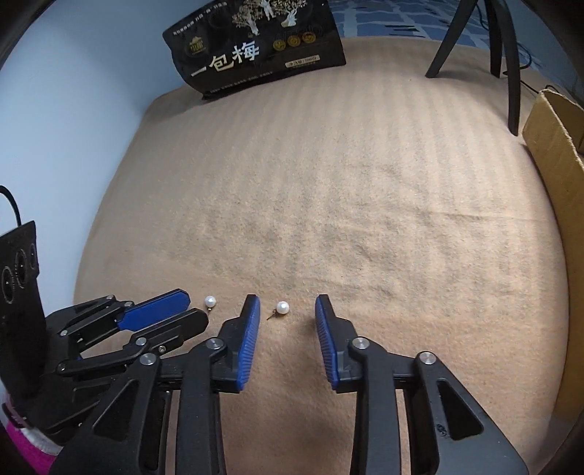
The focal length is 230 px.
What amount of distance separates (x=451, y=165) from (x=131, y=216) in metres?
0.371

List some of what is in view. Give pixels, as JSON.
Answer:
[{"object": "pale blue wall", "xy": [66, 128]}]

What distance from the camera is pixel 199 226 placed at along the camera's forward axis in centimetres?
19.8

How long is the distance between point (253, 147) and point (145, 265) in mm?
172

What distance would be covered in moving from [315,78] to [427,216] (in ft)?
0.725

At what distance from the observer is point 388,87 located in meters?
0.179

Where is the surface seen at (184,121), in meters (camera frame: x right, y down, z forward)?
(-0.171, -0.201, 0.304)

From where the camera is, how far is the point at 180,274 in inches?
7.35

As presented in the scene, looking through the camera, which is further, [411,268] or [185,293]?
[185,293]

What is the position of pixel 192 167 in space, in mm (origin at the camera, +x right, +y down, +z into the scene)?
(-113, -89, 238)

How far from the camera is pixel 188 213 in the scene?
0.692 feet

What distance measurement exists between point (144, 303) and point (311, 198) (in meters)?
0.144

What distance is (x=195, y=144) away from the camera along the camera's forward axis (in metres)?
0.257

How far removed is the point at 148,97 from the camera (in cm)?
39.1

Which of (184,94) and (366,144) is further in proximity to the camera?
(184,94)

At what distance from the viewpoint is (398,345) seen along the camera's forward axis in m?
0.108

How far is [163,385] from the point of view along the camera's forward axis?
6.1 cm

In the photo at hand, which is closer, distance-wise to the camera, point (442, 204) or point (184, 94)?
point (442, 204)
